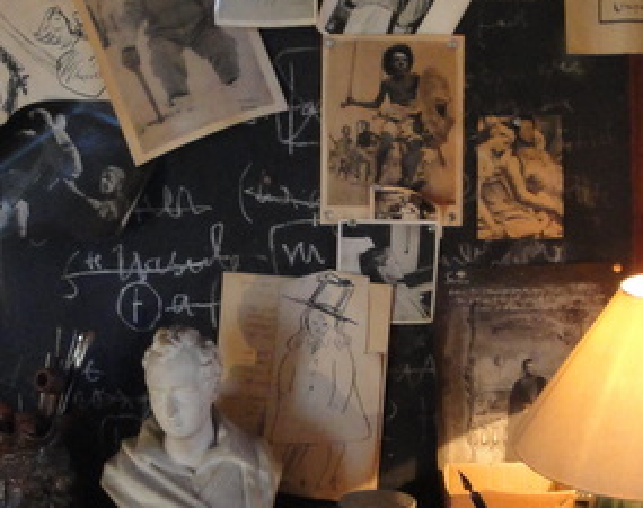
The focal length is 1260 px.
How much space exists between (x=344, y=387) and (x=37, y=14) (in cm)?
69

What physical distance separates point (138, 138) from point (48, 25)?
206 mm

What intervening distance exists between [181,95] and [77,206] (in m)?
0.22

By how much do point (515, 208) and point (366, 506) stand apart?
0.49 metres

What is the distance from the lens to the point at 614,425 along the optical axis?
5.02 feet

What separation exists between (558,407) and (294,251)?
0.47 meters

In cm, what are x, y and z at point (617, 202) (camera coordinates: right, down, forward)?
(42, -7, 185)

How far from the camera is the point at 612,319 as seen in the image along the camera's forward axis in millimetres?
1578

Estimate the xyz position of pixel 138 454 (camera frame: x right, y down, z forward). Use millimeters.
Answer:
(-248, 273, 1692)

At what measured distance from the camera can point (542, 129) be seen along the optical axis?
6.04 ft

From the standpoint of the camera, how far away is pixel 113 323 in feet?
6.06

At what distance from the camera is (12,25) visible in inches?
71.2

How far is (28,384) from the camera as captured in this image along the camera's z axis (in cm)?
185

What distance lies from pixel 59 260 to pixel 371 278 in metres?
0.46

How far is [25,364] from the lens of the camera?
185cm

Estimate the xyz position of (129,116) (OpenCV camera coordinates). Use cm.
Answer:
(-27, -19, 180)

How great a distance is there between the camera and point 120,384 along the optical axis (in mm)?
1859

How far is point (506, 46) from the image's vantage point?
1.83m
